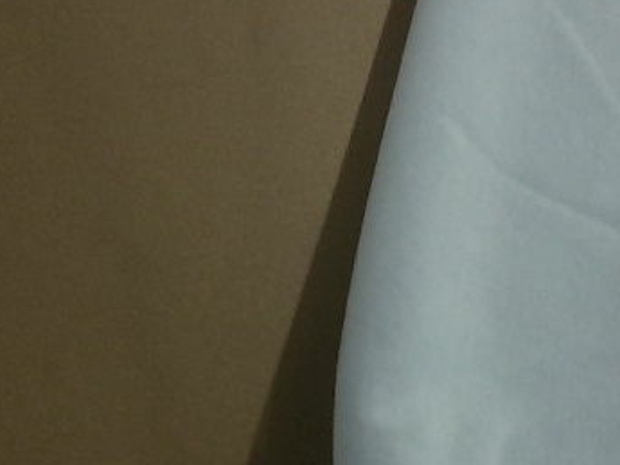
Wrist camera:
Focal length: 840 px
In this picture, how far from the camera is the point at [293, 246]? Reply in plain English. The point at [293, 246] is at a depth of 17.7 cm.
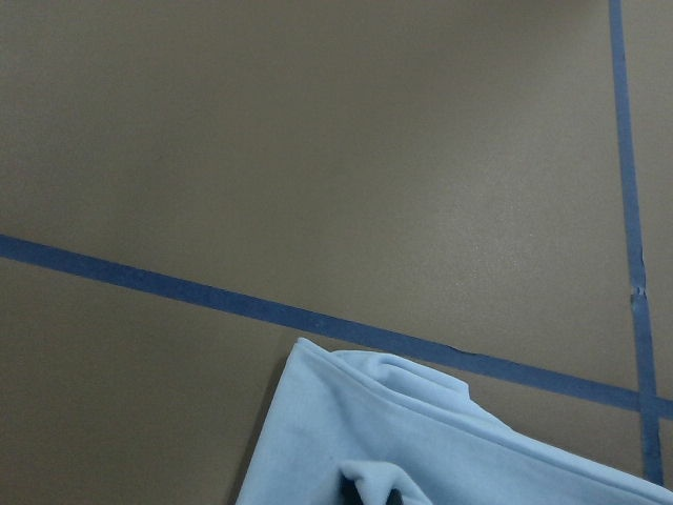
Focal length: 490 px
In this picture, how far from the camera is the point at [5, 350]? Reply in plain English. The point at [5, 350] is at a depth of 20.5 cm.
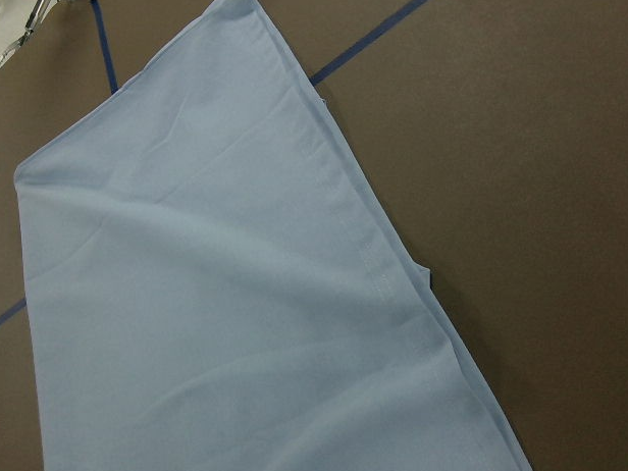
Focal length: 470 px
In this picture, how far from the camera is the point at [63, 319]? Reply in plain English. The point at [63, 319] is at a depth of 43.8 cm.
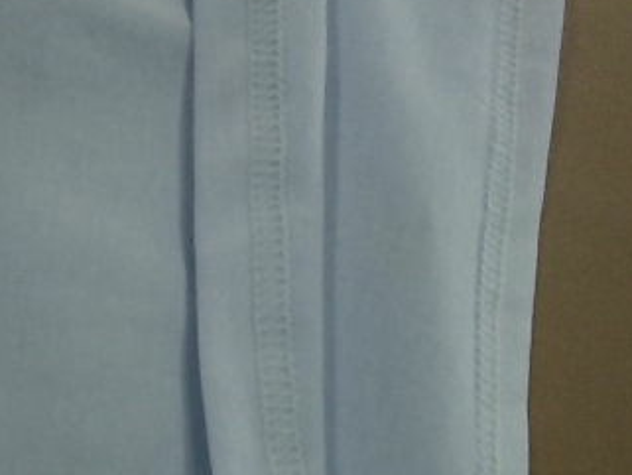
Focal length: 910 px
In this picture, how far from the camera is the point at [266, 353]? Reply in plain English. The point at [266, 353] is at a depth of 18.7 cm.
